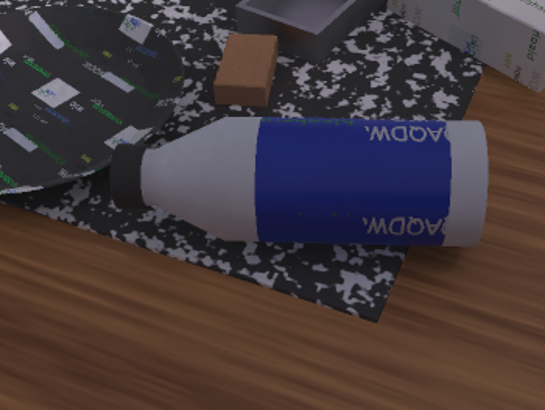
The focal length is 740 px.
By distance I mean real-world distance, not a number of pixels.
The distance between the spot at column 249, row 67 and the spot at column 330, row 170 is 13 centimetres.
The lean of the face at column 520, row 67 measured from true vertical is 0°.
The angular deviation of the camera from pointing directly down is 44°.
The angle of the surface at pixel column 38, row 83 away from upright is 90°.
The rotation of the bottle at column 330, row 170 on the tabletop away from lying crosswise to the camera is 4°.
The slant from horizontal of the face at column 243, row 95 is 90°.
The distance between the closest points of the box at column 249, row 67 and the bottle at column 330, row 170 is 6 centimetres.
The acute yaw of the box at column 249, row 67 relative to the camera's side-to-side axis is 82°.
